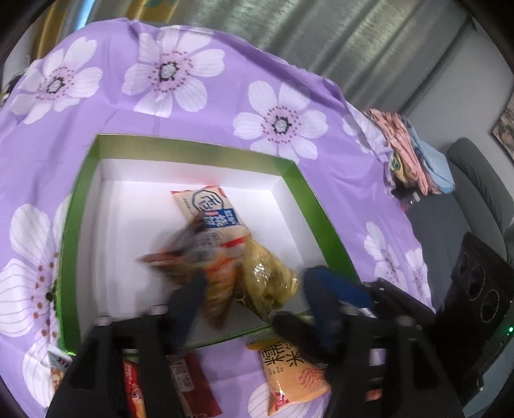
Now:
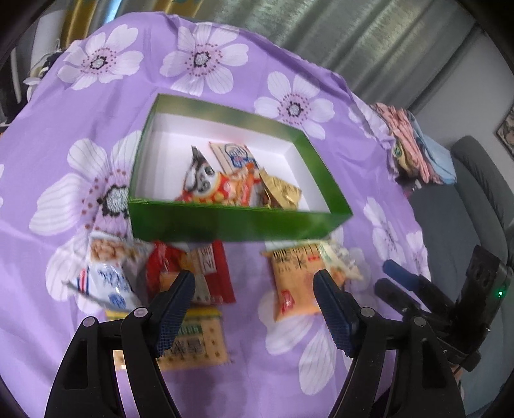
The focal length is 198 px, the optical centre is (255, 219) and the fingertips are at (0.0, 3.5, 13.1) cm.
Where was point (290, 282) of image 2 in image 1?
[283, 382]
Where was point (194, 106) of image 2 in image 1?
[148, 145]
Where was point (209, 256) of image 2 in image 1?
[184, 374]
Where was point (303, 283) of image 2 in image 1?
[299, 380]
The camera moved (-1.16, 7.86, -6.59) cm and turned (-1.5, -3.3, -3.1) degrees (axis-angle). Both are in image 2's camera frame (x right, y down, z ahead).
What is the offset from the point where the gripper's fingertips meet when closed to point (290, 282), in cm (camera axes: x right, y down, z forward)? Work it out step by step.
Match in image 1: (283, 382)
Lens distortion: too large to triangulate
Depth: about 19.8 cm
Right of the camera: about 3.7 cm
Down from the camera: about 6.6 cm
From the fingertips = (right, down, depth) - fingertips = (3.7, 6.6, 19.8) - (0.0, 3.5, 13.1) = (3.7, 3.1, 6.7) cm
Between the fingers? no
